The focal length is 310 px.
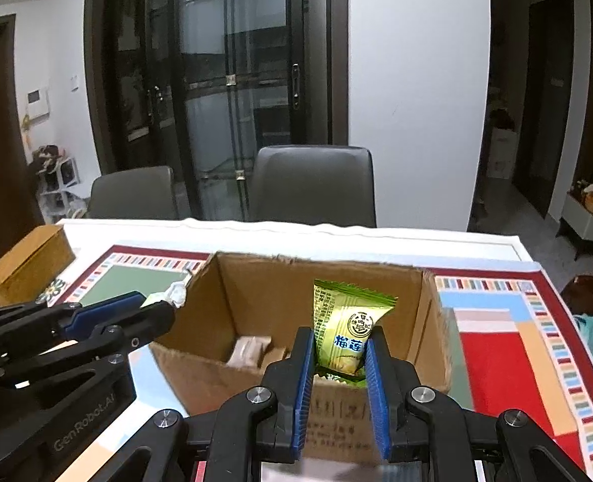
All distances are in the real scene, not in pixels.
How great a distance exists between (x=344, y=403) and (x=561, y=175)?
2.732 meters

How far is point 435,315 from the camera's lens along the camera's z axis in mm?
244

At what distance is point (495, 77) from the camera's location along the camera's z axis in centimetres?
270.1

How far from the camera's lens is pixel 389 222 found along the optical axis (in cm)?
143.9

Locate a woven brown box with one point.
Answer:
(27, 265)

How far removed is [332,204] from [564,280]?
1684mm

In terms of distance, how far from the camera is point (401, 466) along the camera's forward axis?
0.788 ft

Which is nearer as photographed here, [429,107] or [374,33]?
[374,33]

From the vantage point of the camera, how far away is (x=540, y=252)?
1700 mm

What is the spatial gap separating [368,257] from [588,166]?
91.11 inches

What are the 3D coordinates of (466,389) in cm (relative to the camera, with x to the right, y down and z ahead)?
(20.1, 18.1, 30.5)

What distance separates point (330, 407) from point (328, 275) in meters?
0.147

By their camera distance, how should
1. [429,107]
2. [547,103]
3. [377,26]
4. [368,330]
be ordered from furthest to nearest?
[547,103] → [429,107] → [377,26] → [368,330]

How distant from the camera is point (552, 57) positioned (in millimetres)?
1728

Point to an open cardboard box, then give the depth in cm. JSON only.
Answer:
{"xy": [254, 288], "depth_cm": 34.8}

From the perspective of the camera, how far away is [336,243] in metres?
0.625

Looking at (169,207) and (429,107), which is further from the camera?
(429,107)

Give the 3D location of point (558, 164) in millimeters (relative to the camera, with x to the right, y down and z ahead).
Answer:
(2168, -680, 1879)

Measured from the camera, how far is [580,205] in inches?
58.97
